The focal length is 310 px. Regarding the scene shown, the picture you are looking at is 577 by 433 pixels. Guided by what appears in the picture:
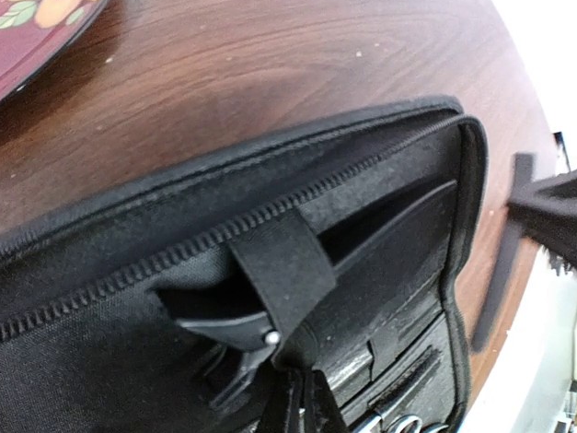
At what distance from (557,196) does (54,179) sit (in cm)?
20.7

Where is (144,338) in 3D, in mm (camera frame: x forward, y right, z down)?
(68, -36, 30)

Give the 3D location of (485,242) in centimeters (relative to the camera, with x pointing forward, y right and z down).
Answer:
(20.9, 15.5, 2.0)

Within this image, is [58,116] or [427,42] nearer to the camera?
[58,116]

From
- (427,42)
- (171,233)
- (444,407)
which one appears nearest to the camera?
(171,233)

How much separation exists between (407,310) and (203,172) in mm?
116

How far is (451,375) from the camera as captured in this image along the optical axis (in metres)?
0.163

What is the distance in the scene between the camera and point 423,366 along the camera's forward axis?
0.146m

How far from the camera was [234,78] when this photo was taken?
120mm

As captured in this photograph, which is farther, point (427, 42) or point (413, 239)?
point (427, 42)

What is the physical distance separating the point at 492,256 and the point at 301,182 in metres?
0.221

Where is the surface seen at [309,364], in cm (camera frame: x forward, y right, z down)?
(9.5, 0.7, 4.9)

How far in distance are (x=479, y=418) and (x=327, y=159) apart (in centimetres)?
27.8

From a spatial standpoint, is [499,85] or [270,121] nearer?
[270,121]

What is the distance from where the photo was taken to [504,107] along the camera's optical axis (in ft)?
0.902

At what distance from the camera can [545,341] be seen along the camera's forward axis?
0.298m

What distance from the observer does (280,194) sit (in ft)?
0.231

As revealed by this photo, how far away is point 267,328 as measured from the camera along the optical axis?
7.1 cm

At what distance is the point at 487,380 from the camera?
204 millimetres

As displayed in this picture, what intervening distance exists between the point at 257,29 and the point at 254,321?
128 mm

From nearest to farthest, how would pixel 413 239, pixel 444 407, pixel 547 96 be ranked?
1. pixel 413 239
2. pixel 444 407
3. pixel 547 96

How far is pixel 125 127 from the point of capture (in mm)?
97
